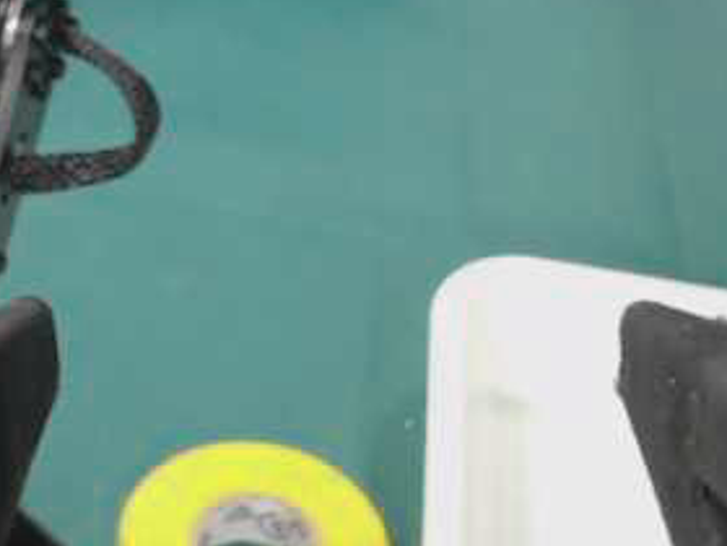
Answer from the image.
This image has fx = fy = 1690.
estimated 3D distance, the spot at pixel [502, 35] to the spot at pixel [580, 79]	0.038 metres
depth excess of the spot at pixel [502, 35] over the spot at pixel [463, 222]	0.094 metres
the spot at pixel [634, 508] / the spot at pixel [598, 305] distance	0.063 metres
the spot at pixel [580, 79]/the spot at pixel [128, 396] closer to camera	the spot at pixel [128, 396]
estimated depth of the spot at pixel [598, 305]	0.519 metres
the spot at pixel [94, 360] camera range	0.510 metres
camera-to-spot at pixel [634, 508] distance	0.504 metres
